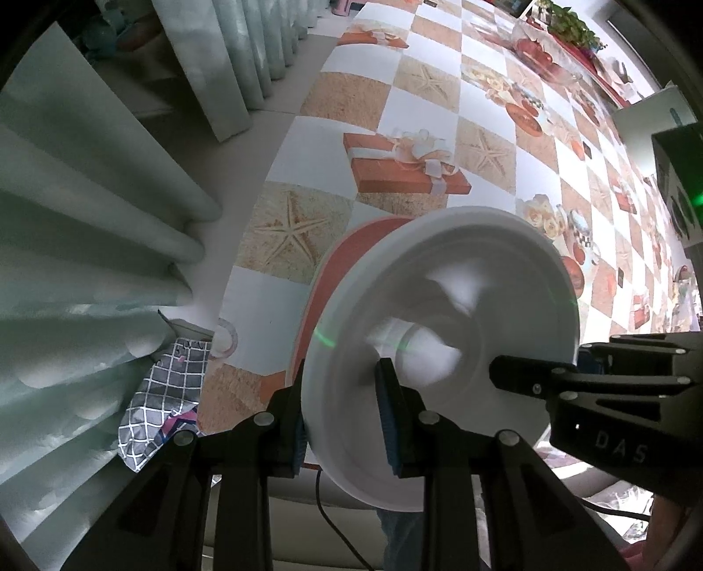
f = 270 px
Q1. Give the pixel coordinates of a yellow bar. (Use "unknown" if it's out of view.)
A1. unknown

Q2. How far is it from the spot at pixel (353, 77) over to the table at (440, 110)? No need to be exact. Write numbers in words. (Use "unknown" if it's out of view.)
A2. Eight centimetres

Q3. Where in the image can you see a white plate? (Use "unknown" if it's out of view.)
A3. (444, 347)

